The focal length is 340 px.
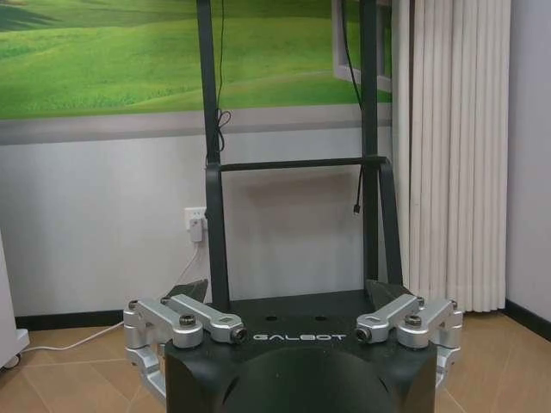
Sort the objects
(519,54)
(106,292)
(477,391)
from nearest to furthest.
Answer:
(477,391), (519,54), (106,292)

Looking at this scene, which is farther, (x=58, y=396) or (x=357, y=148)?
(x=357, y=148)

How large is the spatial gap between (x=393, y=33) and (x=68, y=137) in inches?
45.50

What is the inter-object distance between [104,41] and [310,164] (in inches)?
32.37

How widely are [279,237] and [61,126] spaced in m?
0.85

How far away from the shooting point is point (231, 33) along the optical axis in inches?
44.89

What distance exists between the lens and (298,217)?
1.25 metres

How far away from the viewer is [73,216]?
3.944 feet

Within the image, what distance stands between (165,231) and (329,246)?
0.61 m

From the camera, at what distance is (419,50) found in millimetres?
1052

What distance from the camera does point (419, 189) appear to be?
1110 millimetres

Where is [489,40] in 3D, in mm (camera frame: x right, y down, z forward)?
(690, -537, 1055)

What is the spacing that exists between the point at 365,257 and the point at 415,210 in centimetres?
23.3

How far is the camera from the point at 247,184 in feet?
4.00

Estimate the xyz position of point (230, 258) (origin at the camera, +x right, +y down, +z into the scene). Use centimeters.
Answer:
(-15.1, 18.2, 124.9)

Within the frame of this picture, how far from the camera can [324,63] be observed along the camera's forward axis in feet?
3.85

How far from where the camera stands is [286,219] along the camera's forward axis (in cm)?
124.6

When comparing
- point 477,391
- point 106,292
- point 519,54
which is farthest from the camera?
point 106,292

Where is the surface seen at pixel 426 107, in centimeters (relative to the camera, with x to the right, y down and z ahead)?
(49.9, -32.7, 107.5)

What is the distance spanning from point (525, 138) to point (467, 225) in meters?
0.33

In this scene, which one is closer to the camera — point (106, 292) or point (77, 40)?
point (77, 40)

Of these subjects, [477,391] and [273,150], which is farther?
[273,150]

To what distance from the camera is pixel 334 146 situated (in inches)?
48.02
